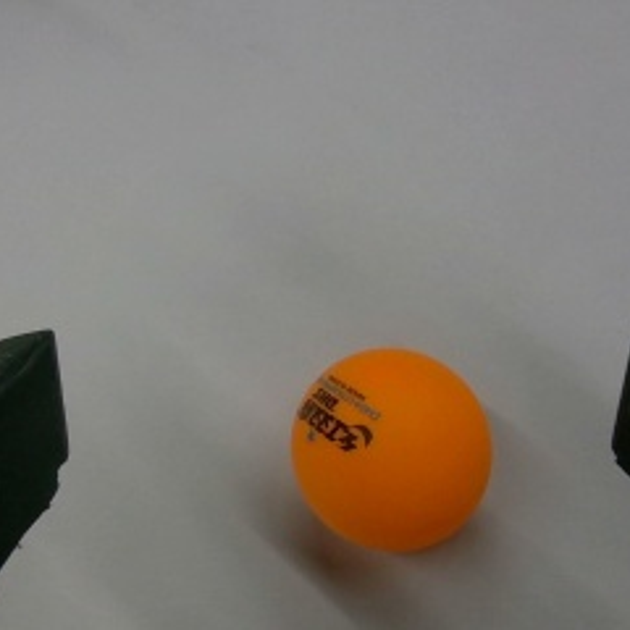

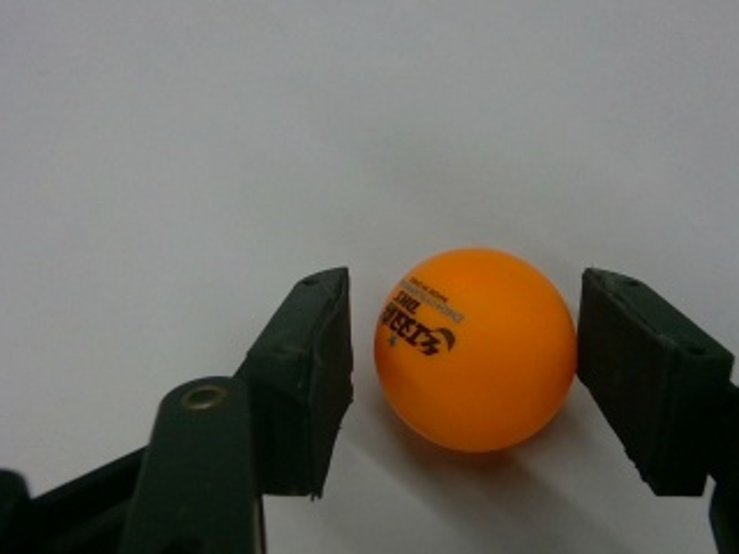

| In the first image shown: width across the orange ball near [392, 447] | 1.5 inches |
